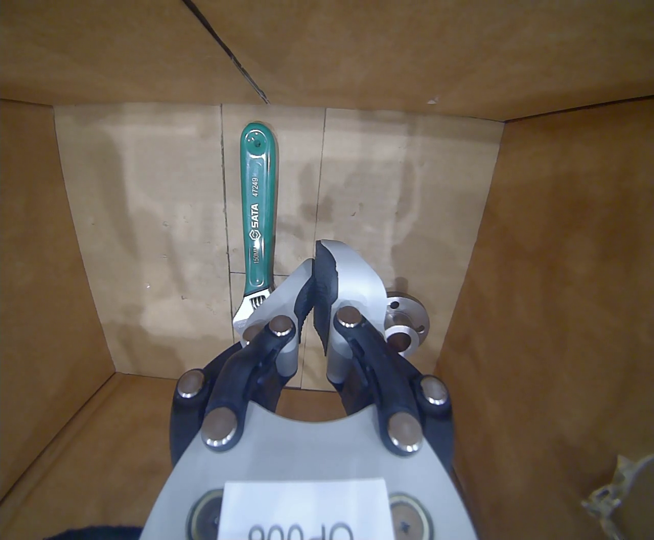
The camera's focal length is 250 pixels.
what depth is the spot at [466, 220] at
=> About 16.1 cm.
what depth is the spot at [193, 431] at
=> About 6.2 cm.
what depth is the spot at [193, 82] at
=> About 10.6 cm.
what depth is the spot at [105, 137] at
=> About 15.0 cm.
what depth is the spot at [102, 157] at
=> About 15.5 cm.
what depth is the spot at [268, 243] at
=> About 16.7 cm.
